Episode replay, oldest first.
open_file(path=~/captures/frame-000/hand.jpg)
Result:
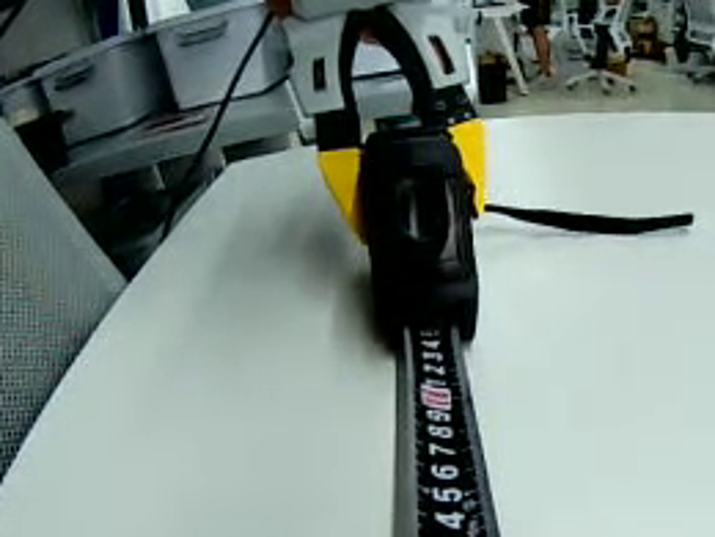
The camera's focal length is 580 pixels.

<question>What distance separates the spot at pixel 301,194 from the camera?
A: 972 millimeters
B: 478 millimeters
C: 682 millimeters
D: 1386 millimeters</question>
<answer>B</answer>
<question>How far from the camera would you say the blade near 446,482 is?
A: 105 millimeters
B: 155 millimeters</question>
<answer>B</answer>
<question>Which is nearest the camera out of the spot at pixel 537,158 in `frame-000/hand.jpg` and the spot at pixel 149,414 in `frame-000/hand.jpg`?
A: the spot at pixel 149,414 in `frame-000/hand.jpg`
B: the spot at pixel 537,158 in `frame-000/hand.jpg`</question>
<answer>A</answer>
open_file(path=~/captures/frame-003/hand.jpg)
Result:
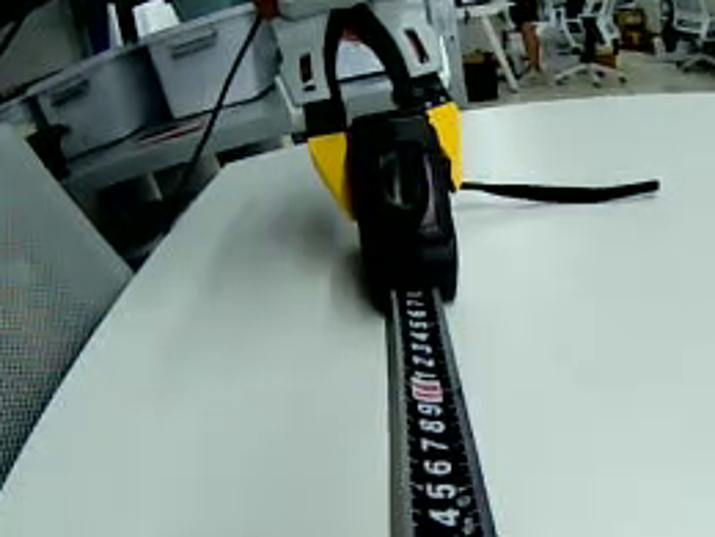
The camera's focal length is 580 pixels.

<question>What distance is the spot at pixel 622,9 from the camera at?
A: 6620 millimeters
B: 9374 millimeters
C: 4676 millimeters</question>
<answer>C</answer>
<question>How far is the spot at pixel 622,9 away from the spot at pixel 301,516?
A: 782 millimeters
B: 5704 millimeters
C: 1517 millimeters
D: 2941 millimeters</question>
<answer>B</answer>
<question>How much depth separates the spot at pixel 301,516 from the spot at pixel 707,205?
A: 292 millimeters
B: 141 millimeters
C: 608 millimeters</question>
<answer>B</answer>
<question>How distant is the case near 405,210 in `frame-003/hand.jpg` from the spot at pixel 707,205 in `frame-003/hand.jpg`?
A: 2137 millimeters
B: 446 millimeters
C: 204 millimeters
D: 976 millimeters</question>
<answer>C</answer>
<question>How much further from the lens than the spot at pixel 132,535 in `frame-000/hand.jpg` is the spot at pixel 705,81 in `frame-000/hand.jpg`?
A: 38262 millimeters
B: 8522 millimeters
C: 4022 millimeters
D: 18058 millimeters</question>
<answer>C</answer>
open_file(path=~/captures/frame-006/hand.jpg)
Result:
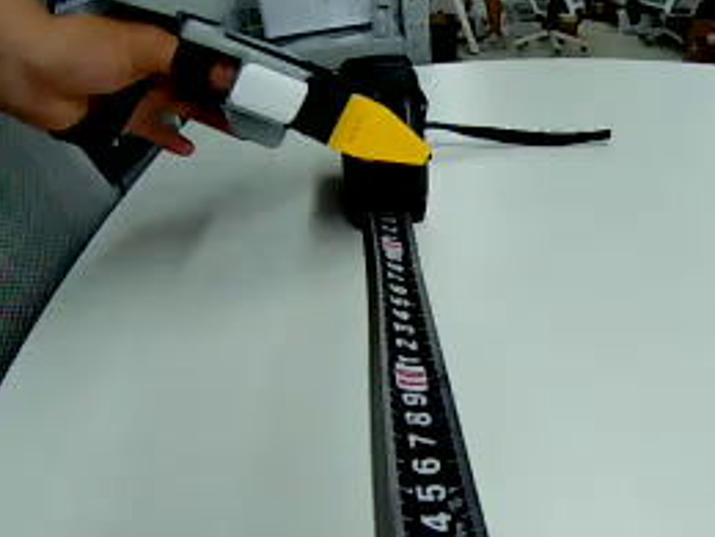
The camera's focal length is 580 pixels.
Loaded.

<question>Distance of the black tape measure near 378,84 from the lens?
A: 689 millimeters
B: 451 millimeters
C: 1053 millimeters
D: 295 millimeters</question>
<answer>D</answer>
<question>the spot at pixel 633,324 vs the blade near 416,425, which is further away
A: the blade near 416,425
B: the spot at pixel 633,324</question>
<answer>B</answer>
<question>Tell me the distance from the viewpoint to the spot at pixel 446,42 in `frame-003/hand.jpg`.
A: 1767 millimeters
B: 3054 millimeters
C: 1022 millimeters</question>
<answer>C</answer>
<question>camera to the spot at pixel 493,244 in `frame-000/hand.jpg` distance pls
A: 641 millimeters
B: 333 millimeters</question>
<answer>B</answer>
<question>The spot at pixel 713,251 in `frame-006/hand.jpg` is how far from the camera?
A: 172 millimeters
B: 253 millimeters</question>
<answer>B</answer>
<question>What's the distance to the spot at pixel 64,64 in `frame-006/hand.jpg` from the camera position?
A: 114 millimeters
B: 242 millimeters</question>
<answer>B</answer>
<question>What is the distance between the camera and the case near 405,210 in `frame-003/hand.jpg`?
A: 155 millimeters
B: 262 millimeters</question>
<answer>B</answer>
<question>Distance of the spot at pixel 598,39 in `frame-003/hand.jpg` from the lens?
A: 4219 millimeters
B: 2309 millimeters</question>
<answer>A</answer>
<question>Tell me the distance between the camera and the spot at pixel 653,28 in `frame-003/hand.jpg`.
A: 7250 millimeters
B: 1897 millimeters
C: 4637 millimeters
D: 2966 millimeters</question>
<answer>C</answer>
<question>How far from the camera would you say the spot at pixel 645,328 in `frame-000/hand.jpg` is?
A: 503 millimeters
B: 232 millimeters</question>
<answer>B</answer>
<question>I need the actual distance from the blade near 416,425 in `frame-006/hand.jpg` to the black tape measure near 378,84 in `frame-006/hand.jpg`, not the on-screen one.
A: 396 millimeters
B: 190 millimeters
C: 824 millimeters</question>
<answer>B</answer>
